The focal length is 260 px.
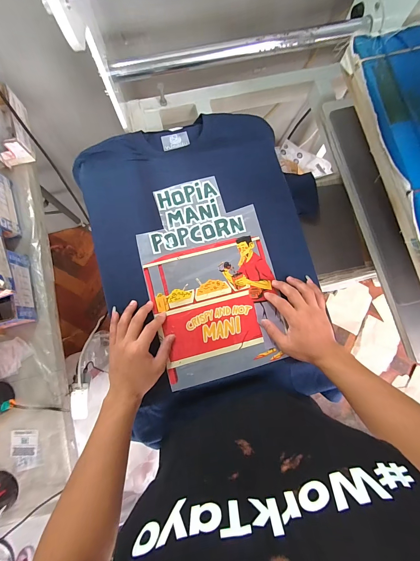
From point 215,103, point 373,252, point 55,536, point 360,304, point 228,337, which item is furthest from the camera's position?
point 360,304

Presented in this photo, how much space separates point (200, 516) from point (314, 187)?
0.68 metres

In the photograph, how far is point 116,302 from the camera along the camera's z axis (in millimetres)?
503

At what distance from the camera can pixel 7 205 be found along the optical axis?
640 millimetres

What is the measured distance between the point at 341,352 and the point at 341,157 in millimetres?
449

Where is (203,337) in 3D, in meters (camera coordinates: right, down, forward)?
(-0.011, 0.108, 0.497)

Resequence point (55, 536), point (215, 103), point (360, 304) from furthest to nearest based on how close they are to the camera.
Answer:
point (360, 304)
point (215, 103)
point (55, 536)

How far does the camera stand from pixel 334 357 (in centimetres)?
43.0

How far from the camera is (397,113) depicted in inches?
17.90

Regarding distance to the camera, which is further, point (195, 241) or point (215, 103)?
point (215, 103)

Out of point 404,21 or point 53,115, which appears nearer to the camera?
point 404,21

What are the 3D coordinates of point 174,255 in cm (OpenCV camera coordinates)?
(-7.0, -5.0, 52.2)

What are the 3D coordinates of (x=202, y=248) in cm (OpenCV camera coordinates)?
(-1.5, -6.3, 52.7)

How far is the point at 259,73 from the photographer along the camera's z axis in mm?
848

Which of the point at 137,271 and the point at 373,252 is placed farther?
the point at 373,252

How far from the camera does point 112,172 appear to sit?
56.2cm

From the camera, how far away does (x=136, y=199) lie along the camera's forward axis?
0.55 m

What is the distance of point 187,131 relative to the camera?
59.1 centimetres

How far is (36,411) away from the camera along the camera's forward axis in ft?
1.95

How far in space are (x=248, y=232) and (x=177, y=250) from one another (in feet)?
0.49

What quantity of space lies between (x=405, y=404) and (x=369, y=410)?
49 mm

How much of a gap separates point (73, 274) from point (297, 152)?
131.8cm

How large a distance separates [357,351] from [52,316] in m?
1.48
